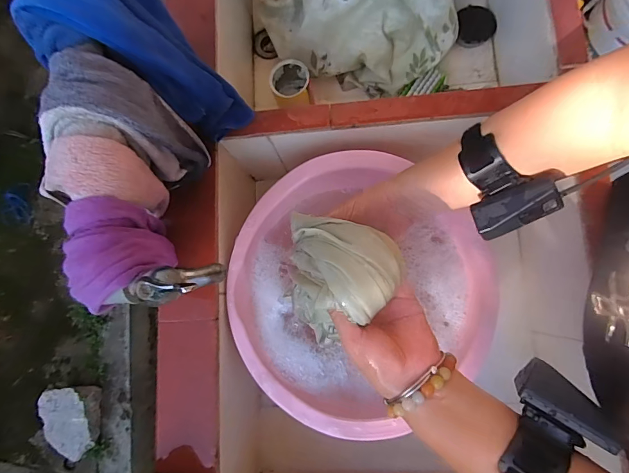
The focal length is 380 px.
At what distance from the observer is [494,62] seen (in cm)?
68.3

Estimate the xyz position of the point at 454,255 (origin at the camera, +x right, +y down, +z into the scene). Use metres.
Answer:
(0.196, 0.026, 0.524)

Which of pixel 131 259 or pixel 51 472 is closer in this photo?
pixel 131 259

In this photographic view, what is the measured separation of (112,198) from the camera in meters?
0.32

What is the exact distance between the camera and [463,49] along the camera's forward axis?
682mm

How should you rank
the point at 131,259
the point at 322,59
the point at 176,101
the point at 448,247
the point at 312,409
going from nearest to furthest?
the point at 131,259 < the point at 176,101 < the point at 312,409 < the point at 448,247 < the point at 322,59

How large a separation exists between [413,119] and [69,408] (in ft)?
4.44

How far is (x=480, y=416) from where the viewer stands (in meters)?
0.29

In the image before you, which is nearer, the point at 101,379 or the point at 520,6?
the point at 520,6

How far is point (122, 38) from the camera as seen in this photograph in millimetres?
335

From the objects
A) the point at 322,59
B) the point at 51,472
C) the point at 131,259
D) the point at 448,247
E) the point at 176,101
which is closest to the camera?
the point at 131,259

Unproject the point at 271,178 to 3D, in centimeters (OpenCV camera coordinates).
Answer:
(-7.9, -10.6, 68.4)

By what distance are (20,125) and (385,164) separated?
171.1 centimetres

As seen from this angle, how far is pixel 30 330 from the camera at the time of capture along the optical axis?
4.610 feet

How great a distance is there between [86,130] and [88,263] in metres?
0.11

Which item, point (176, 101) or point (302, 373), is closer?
point (176, 101)

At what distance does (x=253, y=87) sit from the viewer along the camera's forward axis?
738mm

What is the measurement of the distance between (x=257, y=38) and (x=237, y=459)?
0.76 metres

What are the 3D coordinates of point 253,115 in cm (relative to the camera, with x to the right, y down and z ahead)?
(-8.4, -16.7, 51.8)

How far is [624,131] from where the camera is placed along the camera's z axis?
0.29 m

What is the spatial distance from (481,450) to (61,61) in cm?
45.2

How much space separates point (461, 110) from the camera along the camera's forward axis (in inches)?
19.39

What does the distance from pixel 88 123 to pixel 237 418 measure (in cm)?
48.7
